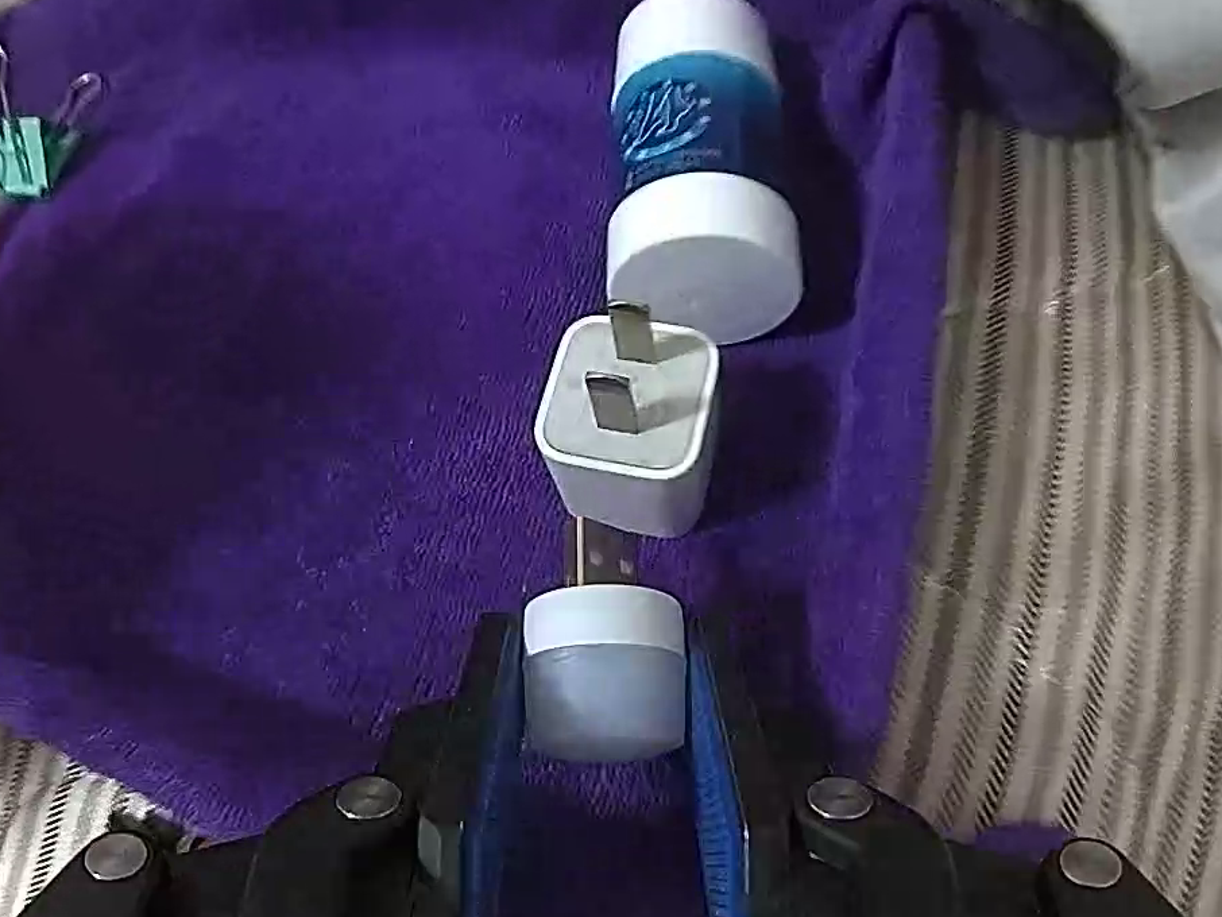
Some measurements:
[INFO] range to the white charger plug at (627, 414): 13 centimetres
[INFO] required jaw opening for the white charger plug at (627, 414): 3 centimetres
